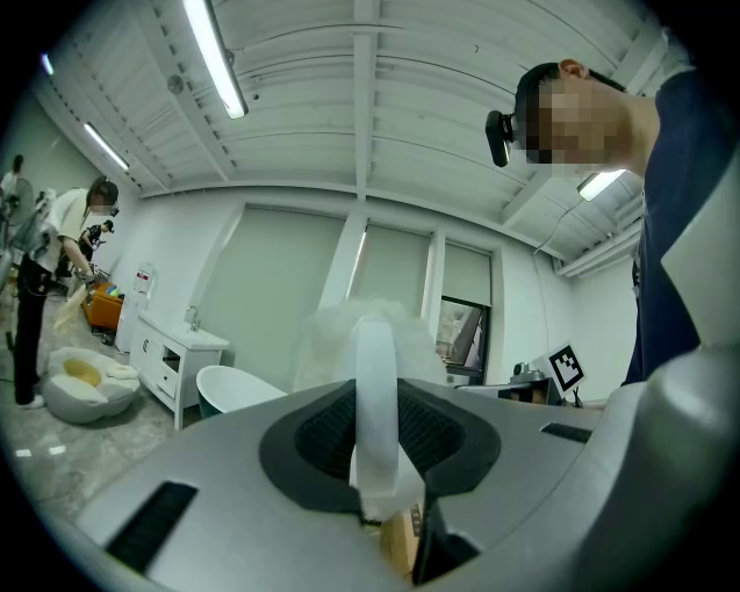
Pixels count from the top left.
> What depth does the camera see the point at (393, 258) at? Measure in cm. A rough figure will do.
191 centimeters.
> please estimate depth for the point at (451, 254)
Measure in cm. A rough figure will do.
197 centimeters.
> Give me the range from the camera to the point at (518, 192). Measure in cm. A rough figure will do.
136 centimeters.
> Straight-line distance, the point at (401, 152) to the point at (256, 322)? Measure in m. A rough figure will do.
2.24 meters.
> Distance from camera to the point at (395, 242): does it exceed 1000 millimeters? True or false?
True.
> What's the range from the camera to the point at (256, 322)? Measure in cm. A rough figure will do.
163 centimeters.
